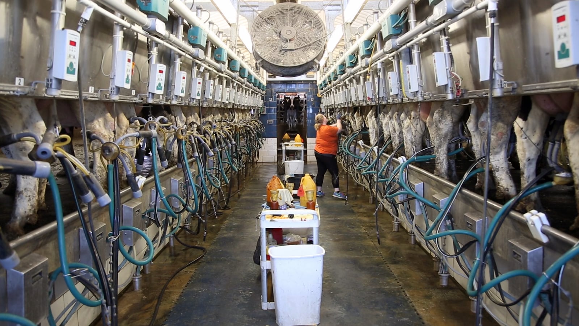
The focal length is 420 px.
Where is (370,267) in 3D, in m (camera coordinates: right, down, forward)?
(0.71, 0.92, 3.73)

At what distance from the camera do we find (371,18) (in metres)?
7.59

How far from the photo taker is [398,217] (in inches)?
174

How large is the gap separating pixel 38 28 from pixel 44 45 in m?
0.09

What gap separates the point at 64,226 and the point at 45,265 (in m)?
0.32

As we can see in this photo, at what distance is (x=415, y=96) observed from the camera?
378 cm

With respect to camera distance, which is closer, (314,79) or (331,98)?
(331,98)

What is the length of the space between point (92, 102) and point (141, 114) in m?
1.95

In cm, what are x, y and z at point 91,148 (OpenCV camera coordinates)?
(-132, -10, 282)

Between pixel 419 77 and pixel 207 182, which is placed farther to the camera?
pixel 207 182

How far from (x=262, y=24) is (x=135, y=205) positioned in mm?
3865

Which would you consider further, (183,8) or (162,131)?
(183,8)

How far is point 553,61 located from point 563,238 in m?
0.81

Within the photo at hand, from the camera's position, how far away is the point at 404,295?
3.16 meters

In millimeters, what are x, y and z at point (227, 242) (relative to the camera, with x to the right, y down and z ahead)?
(-656, 840, 4512)

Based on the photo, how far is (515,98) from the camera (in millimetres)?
2670

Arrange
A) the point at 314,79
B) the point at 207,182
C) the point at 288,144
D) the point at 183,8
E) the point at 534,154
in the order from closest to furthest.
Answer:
the point at 534,154 < the point at 183,8 < the point at 207,182 < the point at 288,144 < the point at 314,79

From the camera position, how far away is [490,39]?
192 centimetres

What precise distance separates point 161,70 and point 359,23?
6022 millimetres

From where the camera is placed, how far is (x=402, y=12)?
3.78 m

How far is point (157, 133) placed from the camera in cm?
298

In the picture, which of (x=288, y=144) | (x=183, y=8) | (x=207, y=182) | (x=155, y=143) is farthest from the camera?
(x=288, y=144)

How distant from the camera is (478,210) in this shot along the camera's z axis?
2656 mm
